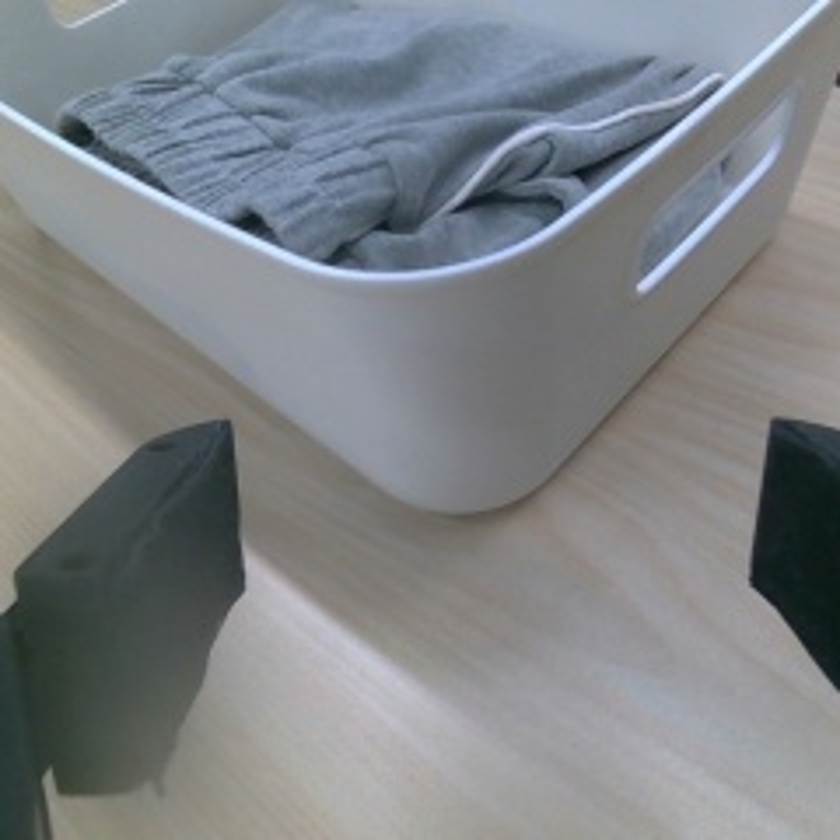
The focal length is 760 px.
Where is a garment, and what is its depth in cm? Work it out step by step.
Location: (393, 120)
Edges: (77, 101), (598, 166)
Span in pixels = √((598 − 77)² + (166 − 101)²) = 525 px
Actual span ≈ 17.5 cm
Distance = focal length × actual span / span in pixels = 760 × 17.5 / 525 = 25.3 cm
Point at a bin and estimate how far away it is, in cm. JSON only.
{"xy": [393, 383], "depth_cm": 15.6}
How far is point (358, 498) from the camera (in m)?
0.215
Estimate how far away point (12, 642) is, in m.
0.063
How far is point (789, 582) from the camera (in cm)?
9.0
